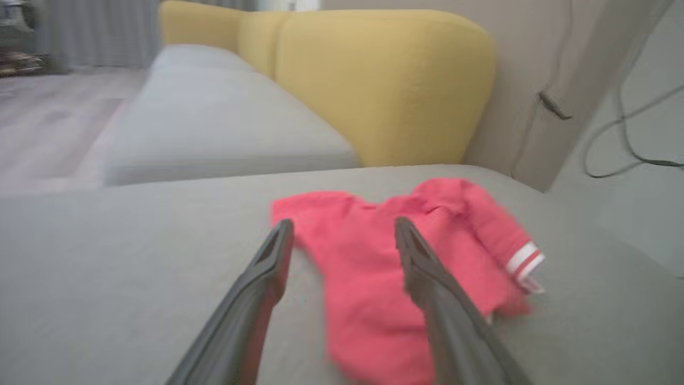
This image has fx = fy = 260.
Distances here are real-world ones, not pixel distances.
Query: What is the direct line distance between the spot at pixel (80,365) and the spot at pixel (420,175)?
Result: 51.2 centimetres.
Query: For this image, determine the depth of the spot at pixel (302,351).
Result: 18.9 centimetres.
Query: Which of the spot at pixel (118,150) and the spot at pixel (179,86) is the camera farther from?
Result: The spot at pixel (179,86).
Query: What depth does the camera see the spot at pixel (85,351) at?
Result: 16.2 centimetres.
Query: From the camera, how far is the spot at pixel (80,365)?
Result: 15.5 centimetres.
